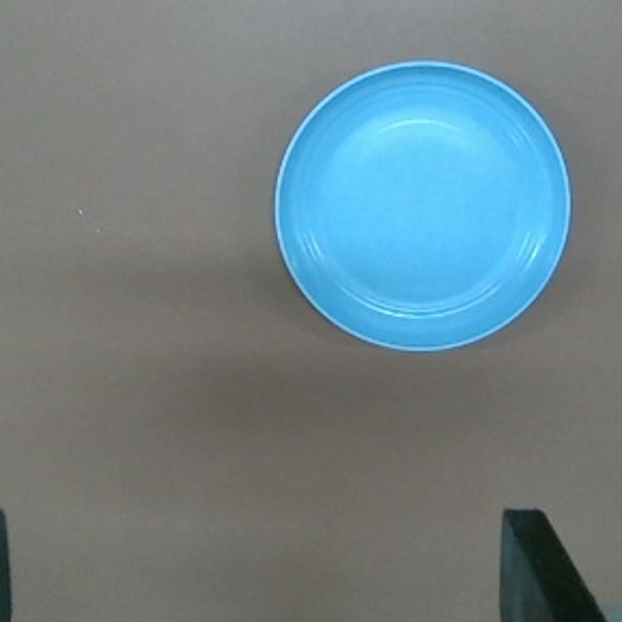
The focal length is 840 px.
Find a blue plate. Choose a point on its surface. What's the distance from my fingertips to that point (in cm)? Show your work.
Where the fingertips would meet: pixel (257, 529), depth ≈ 16.4 cm
Blue plate: pixel (420, 192), depth ≈ 57.7 cm
Forward = object depth - fingertip depth = 57.7 - 16.4 = 41.3 cm
Right of the fingertips ≈ 8.7 cm
Down from the fingertips ≈ -7.7 cm
Straight-line distance = sqrt(forward^2 + right^2 + down^2) = sqrt(41.3^2 + 8.7^2 + (-7.7)^2) = 42.9 cm
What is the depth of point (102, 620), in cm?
64.3
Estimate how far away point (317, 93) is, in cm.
57.5
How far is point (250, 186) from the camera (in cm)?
58.7
